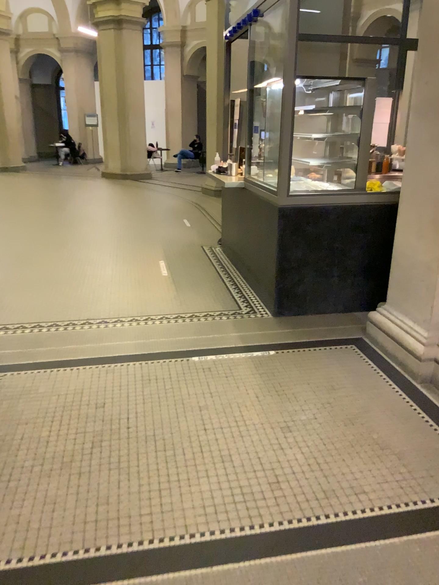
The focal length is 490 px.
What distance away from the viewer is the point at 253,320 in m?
4.08

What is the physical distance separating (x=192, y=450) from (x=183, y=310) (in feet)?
6.38

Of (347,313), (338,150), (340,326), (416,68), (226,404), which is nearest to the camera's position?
(226,404)

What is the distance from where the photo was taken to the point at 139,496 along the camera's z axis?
2.12 metres

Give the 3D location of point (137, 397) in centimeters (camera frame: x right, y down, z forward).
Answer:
(-48, 66, 288)

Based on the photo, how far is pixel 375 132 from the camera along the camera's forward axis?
3895mm

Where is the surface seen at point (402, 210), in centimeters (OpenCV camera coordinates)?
(123, -51, 327)

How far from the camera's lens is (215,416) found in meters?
2.71

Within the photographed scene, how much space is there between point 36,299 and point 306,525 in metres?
3.35

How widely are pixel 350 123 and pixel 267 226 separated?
3.63ft

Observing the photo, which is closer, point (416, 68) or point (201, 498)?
point (201, 498)

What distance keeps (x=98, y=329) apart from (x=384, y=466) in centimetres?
239

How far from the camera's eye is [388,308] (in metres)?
3.48

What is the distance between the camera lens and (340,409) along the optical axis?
2783 mm

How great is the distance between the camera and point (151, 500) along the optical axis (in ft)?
6.86

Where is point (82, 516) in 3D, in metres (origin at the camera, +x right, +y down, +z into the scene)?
(-0.56, 0.95, 2.00)

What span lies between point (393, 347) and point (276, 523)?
1.75 m

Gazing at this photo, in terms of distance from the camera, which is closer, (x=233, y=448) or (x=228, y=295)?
(x=233, y=448)

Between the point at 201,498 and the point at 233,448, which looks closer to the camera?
the point at 201,498

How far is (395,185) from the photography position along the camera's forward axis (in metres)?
3.65

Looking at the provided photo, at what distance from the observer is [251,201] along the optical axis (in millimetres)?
4598

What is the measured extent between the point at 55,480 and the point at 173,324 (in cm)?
189

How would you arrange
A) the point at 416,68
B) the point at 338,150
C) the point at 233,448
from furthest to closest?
the point at 338,150, the point at 416,68, the point at 233,448
